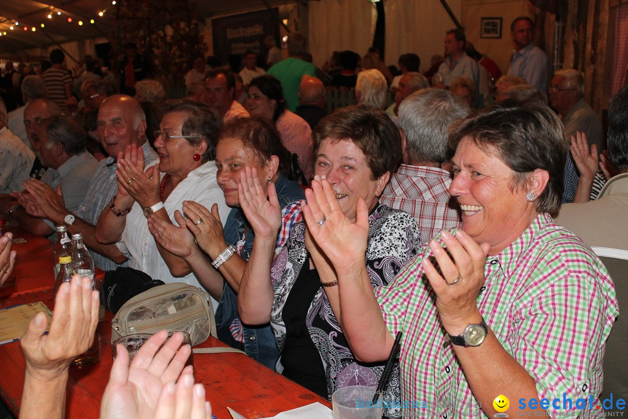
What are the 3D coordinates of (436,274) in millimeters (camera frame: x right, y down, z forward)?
(270, 144, 1201)

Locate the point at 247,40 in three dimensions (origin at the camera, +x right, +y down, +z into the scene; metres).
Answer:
(-1.65, -4.19, 13.53)

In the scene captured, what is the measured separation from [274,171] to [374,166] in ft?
2.27

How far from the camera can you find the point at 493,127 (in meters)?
1.62

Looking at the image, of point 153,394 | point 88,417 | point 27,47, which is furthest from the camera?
point 27,47

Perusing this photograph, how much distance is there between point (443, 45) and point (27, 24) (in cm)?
1528

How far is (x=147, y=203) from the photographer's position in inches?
109

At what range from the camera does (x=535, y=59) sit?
6352 mm

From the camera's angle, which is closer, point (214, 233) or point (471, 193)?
point (471, 193)

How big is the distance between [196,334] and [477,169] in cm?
115

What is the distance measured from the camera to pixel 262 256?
6.97 feet

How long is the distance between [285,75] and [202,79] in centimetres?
330

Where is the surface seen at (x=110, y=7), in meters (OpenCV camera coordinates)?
(-5.39, -5.33, 14.41)

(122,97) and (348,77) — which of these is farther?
(348,77)

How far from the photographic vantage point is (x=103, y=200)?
12.1ft

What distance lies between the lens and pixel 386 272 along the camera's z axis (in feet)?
6.53

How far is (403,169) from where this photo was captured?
2775 mm

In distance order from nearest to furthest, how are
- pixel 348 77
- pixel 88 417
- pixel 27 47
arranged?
pixel 88 417 → pixel 348 77 → pixel 27 47

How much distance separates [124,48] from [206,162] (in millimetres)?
9899

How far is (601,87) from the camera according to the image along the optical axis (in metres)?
5.94

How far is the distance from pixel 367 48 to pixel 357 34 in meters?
0.32

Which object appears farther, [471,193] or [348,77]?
[348,77]

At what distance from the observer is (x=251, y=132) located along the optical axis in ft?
8.82
